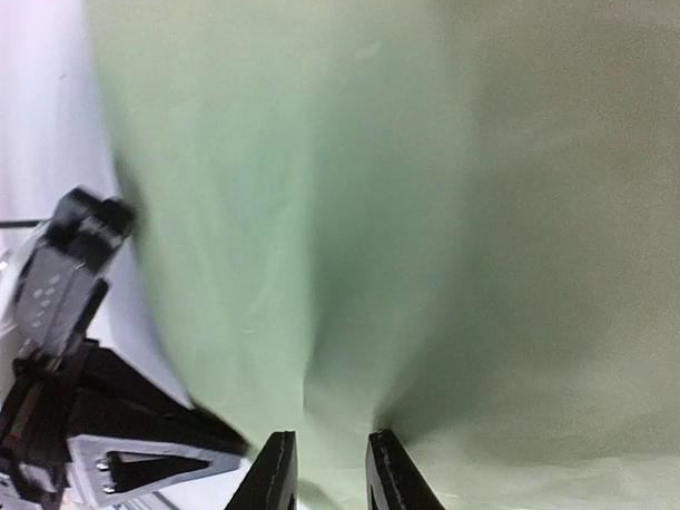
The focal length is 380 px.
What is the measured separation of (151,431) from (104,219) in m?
0.09

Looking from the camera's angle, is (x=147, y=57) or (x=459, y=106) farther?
(x=147, y=57)

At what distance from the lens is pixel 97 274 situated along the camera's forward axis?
91 millimetres

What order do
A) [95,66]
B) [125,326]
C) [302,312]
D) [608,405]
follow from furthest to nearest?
[125,326] → [95,66] → [302,312] → [608,405]

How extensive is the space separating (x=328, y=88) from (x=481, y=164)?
0.139 ft

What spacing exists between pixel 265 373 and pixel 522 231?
10.1cm

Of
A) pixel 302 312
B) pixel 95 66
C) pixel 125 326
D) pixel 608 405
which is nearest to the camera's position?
pixel 608 405

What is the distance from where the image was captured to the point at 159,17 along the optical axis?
4.67 inches

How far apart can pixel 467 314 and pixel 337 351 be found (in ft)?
0.14

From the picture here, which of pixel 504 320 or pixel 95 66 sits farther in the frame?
pixel 95 66

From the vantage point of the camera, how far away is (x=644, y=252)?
0.07 metres

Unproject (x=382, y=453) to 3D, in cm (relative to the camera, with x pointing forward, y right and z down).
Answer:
(8.5, 1.1, 4.9)

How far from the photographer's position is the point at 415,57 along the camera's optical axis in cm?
7.9

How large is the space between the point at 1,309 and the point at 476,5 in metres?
0.15

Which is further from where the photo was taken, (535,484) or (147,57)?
(147,57)

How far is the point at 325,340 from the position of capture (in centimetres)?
11.6

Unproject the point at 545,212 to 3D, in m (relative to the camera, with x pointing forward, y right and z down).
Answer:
(0.076, 0.045, -0.009)

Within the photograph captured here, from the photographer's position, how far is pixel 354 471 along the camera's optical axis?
0.13 m

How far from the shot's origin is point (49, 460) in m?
0.09

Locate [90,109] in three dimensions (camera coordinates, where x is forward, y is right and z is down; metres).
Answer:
(0.162, -0.130, -0.076)

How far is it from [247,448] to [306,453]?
0.04 metres

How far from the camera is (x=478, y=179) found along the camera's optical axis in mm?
82

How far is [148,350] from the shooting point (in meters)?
0.18
